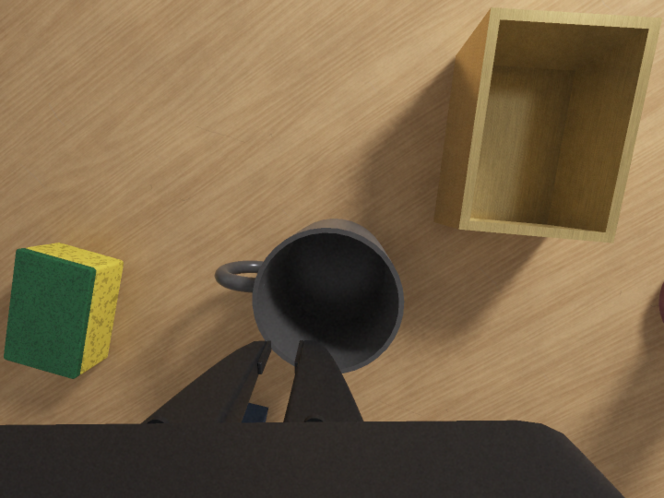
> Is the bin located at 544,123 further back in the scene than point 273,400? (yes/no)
no
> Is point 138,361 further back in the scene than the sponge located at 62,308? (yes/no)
yes
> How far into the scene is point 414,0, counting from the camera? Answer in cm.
around 25.0 centimeters
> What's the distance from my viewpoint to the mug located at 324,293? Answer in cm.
around 28.4 centimeters
